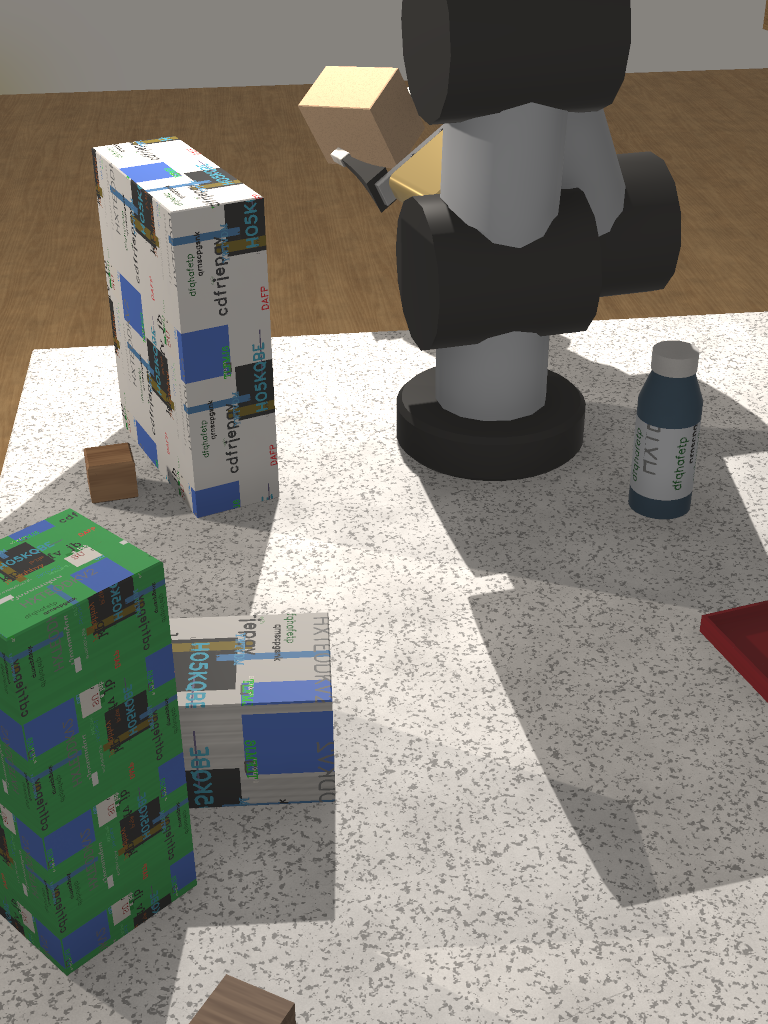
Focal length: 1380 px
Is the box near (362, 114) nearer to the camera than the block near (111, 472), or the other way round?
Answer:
block
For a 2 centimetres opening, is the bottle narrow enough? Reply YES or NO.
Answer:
NO
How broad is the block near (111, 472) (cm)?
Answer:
3.2
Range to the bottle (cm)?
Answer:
90.2
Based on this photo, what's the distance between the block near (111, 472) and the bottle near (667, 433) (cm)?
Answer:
37.6
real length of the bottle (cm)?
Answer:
12.1
